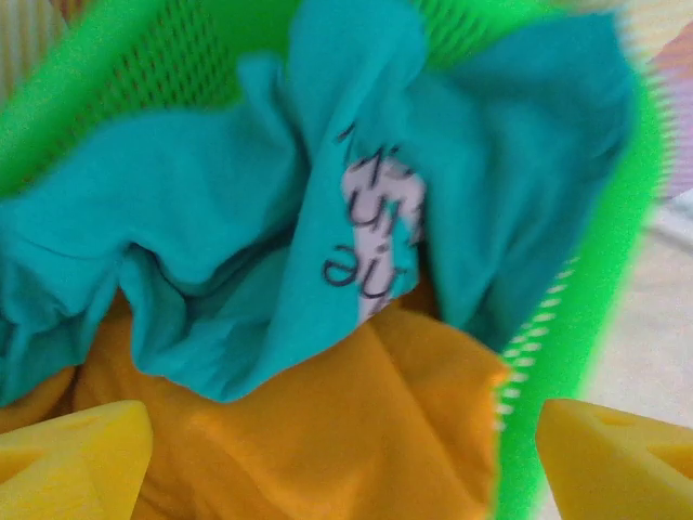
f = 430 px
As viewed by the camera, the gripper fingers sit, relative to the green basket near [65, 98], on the right.
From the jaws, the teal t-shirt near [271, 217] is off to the left as seen in the photo.
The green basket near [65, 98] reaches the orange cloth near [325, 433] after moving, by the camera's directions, 11.6 centimeters to the right, 13.4 centimeters down and 3.5 centimeters back.
